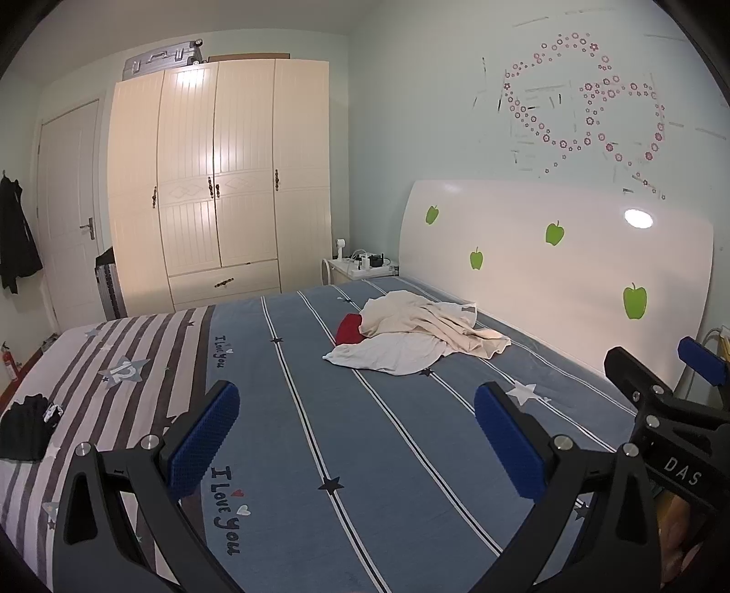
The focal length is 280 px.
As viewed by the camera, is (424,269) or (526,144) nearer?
(526,144)

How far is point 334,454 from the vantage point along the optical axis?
0.461 metres

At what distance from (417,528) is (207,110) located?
1884mm

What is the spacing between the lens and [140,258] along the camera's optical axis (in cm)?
125.7

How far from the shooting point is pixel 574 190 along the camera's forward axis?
0.625 meters

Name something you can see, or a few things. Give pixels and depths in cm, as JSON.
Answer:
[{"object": "bed", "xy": [365, 456], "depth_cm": 45.6}]

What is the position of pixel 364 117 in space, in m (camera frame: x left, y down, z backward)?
(-0.039, -1.321, -1.719)

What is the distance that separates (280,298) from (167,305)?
0.880 m

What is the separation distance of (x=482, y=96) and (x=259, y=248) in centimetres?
143.8

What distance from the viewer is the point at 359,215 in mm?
2031

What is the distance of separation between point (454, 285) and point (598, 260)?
625mm

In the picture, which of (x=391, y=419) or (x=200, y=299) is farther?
(x=200, y=299)

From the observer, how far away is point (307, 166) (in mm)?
1538

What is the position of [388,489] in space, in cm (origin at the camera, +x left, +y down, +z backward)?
(-4.8, 31.3, -38.8)

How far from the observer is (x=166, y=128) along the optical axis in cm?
105.6

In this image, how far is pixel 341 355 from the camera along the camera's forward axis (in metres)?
0.748

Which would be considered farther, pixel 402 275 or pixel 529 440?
pixel 402 275

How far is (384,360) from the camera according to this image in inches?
28.35
